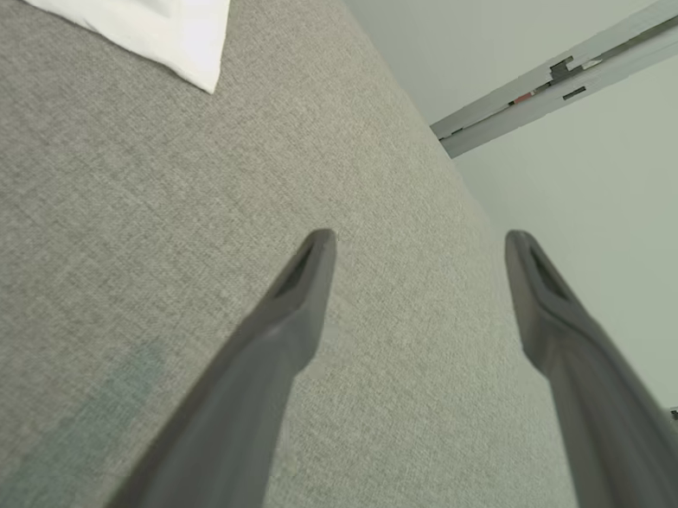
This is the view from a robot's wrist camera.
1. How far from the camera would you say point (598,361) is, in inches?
2.6
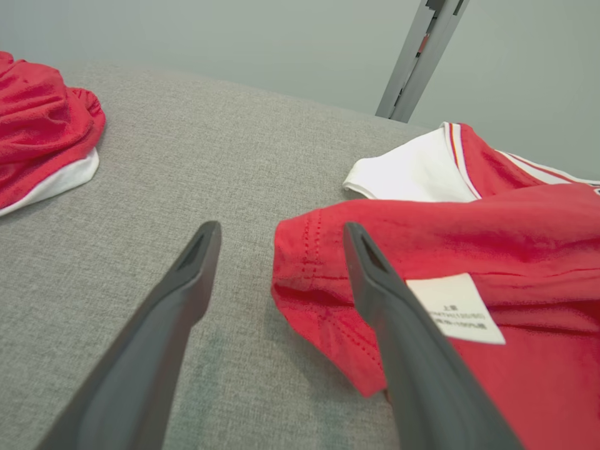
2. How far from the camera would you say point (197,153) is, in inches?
8.9
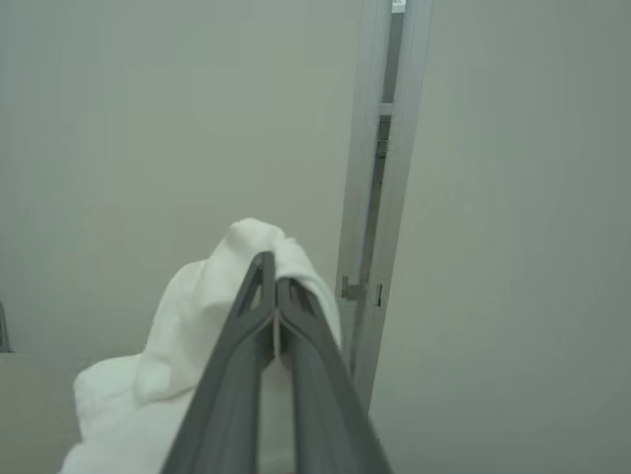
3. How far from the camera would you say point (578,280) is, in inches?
18.5
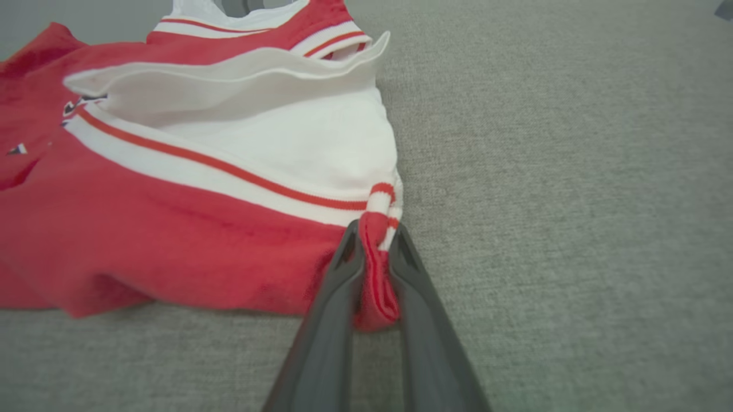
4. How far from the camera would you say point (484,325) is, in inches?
3.2
